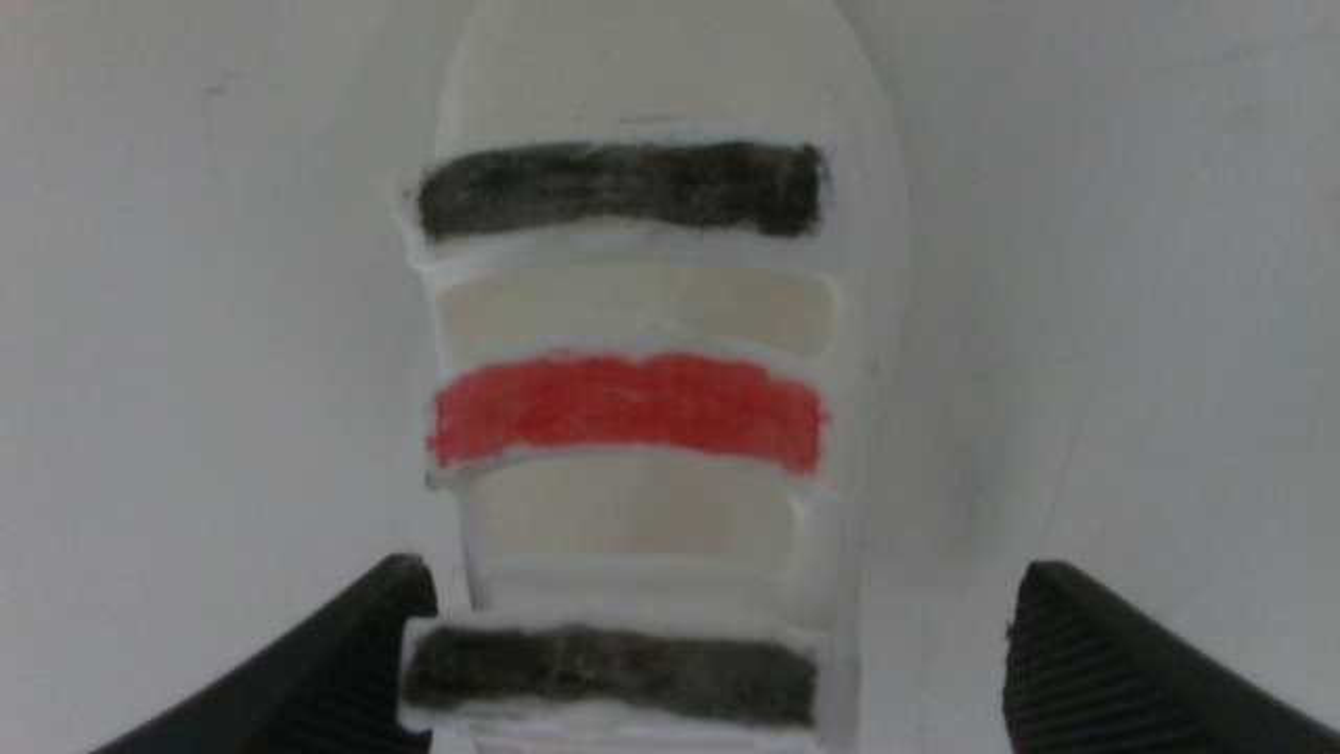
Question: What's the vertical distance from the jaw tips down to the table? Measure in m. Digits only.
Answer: 0.022

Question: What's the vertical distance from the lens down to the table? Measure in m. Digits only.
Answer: 0.129

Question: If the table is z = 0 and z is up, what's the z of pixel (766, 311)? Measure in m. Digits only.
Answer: 0.034

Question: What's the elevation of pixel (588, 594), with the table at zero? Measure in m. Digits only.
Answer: 0.049

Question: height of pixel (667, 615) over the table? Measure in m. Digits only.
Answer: 0.052

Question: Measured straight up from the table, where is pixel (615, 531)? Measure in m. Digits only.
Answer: 0.046

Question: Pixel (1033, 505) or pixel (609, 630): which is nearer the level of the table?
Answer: pixel (1033, 505)

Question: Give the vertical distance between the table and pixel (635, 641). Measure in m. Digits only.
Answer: 0.054

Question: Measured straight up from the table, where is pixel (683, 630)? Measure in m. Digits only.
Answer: 0.053

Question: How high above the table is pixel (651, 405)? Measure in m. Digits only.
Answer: 0.045

